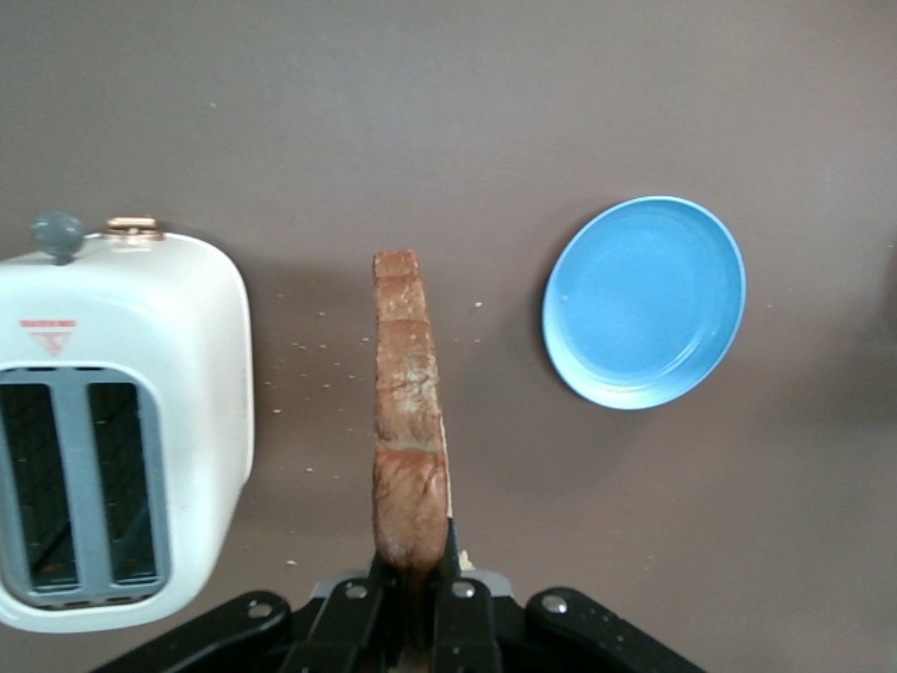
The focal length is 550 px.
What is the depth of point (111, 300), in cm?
27.2
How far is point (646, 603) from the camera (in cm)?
63.1
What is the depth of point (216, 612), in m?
0.109
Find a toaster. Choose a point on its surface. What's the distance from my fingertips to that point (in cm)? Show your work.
Where the fingertips would meet: at (419, 547), depth ~ 16.4 cm
Toaster: at (126, 358), depth ~ 27.9 cm
Ahead = object depth - fingertip depth = 27.9 - 16.4 = 11.5 cm
Right of the fingertips ~ -15.9 cm
Down from the fingertips ~ -5.4 cm
Straight-line distance = sqrt(ahead**2 + right**2 + down**2) = sqrt(11.5**2 + (-15.9)**2 + (-5.4)**2) = 20.4 cm
